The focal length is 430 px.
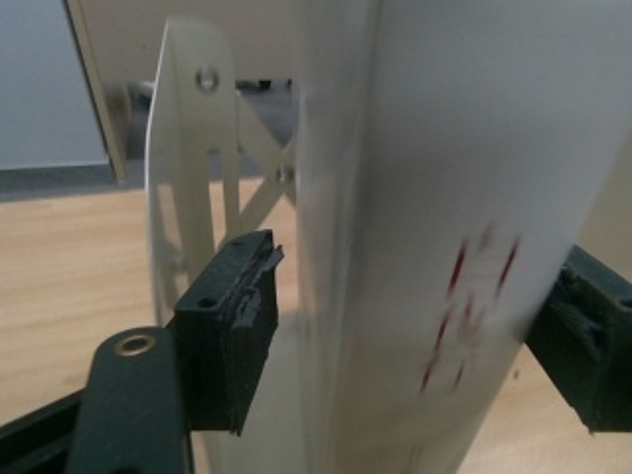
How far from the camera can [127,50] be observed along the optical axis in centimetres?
127.4

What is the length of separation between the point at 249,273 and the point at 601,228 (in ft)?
0.722

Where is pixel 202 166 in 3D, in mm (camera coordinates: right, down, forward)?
(-51, -32, 200)

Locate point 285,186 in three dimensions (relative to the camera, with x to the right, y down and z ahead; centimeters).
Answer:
(-1.6, -2.6, 22.7)

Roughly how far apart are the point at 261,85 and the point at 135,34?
3.281ft

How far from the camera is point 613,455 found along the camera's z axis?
21.4 cm

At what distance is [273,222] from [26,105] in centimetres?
128.8

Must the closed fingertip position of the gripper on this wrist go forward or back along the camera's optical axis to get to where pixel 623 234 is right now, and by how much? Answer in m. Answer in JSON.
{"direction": "forward", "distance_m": 0.101}

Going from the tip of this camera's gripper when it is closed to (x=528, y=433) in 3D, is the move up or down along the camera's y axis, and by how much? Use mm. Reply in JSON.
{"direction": "down", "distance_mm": 99}

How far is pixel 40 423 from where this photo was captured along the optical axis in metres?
0.061

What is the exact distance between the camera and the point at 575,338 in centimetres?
7.2

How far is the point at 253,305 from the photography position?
8.1 cm

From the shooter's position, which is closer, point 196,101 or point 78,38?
point 196,101

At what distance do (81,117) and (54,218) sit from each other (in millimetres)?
1185

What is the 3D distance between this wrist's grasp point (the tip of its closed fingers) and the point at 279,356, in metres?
0.159

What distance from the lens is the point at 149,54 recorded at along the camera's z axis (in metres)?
1.297

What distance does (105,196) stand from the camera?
0.368 m

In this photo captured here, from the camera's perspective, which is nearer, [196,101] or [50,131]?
[196,101]

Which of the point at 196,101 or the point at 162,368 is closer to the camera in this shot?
the point at 162,368

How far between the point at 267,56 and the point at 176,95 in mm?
1322

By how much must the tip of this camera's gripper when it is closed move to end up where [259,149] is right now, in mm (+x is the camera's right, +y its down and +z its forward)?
(-45, -50, 97)

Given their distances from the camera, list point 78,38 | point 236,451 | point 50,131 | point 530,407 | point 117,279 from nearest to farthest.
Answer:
point 236,451
point 530,407
point 117,279
point 78,38
point 50,131

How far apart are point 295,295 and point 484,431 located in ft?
0.465

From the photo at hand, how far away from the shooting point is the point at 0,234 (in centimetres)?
32.5

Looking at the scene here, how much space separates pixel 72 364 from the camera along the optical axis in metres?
0.244

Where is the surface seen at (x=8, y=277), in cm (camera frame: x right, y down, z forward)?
(-19.8, 2.6, 29.2)

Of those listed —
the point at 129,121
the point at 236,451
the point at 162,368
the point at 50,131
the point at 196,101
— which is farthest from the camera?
the point at 129,121
